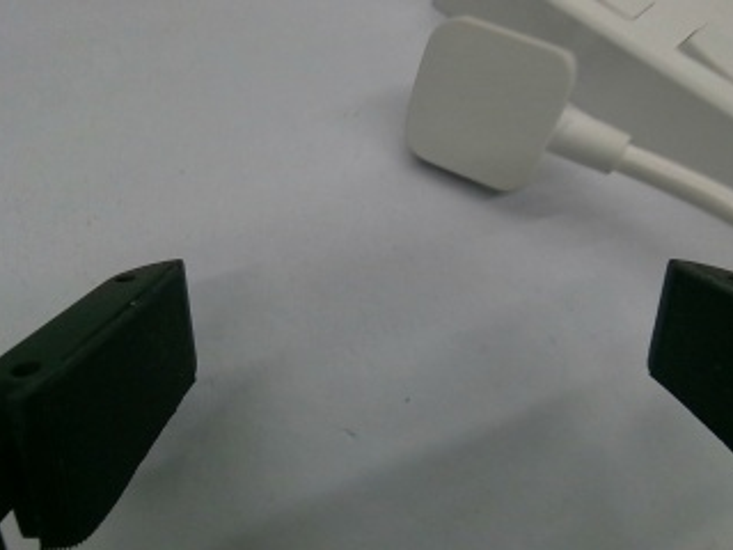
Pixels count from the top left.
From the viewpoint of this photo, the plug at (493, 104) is 121 mm away.
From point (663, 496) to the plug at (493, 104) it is 98 mm.
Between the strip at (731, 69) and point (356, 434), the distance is 146 mm.
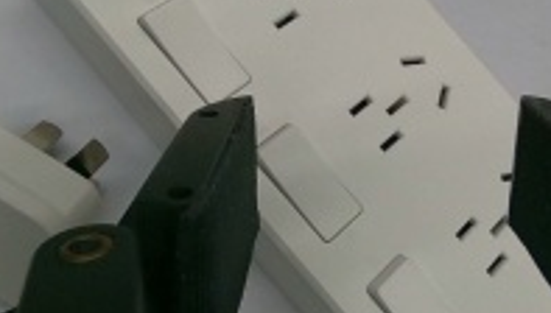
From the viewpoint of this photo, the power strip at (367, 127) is 163 mm away.
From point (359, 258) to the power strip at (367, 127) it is 36 mm.
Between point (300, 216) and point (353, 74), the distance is 43 mm.
